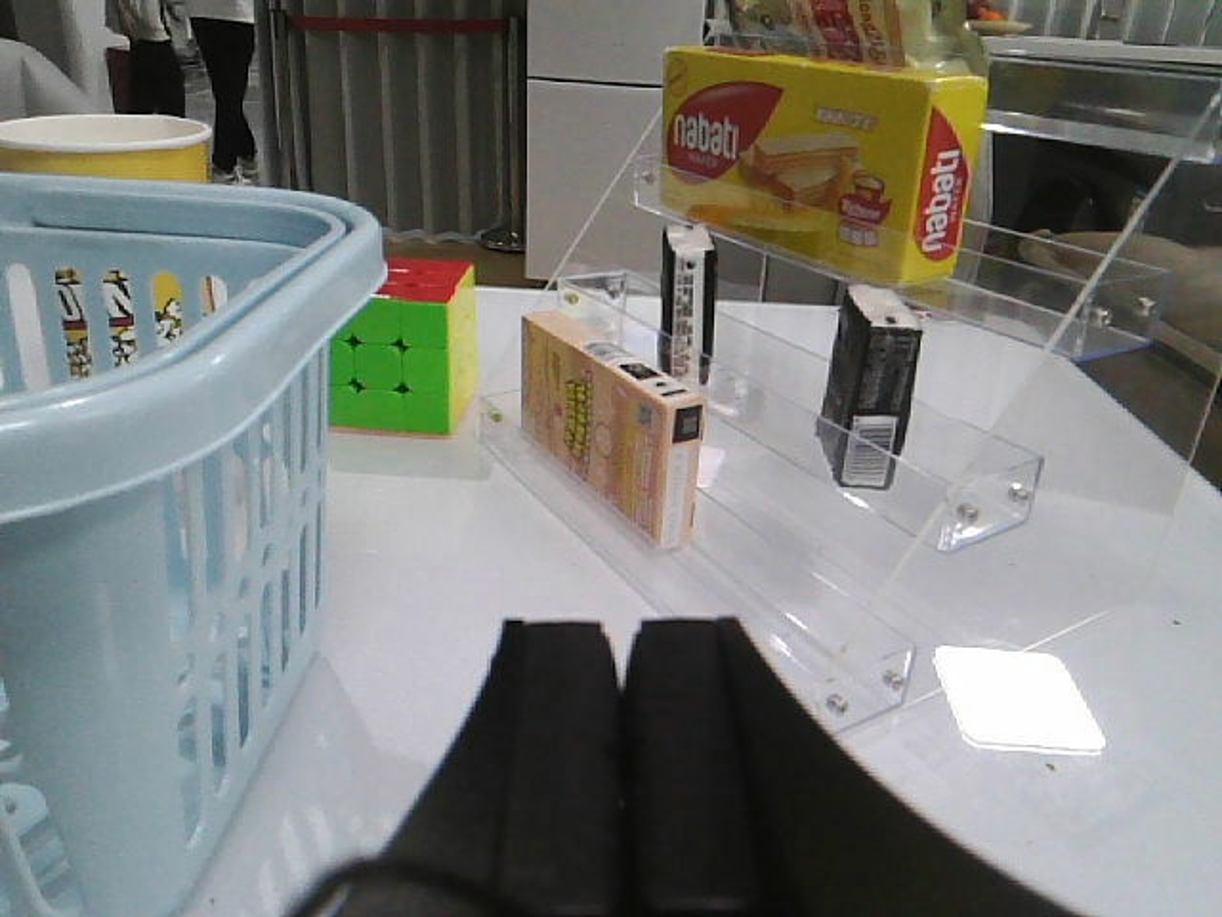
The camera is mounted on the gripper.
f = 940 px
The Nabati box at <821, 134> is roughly 9.0 centimetres across.
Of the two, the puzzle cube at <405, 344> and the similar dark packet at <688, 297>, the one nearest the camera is the similar dark packet.
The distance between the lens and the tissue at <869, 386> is 38.4 centimetres.
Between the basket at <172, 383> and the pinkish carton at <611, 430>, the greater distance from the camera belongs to the pinkish carton.
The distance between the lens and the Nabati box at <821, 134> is 45.3 centimetres.
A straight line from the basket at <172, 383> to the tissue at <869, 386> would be 27.3 centimetres long.
